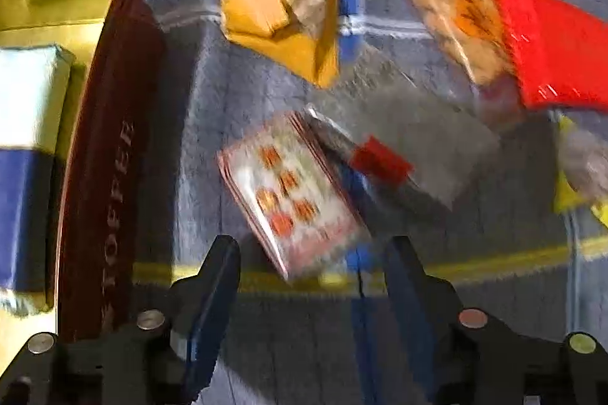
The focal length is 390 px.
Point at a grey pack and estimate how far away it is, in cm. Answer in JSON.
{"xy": [411, 141], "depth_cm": 12.7}
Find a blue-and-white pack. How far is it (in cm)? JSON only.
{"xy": [4, 160], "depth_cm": 12.3}
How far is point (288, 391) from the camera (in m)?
0.125
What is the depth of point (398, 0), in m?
0.174
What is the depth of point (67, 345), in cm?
6.6
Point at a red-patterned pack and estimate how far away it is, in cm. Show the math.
Position in the image: (298, 204)
Endpoints: (254, 133), (329, 264)
Apparent size = sqrt((329 - 254)**2 + (264 - 133)**2) = 151 px
True size ~ 5.0 cm
Distance from the camera = focal length * true size / apparent size = 390 * 5.0 / 151 = 12.9 cm
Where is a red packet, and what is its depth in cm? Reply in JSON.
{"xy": [567, 53], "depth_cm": 14.6}
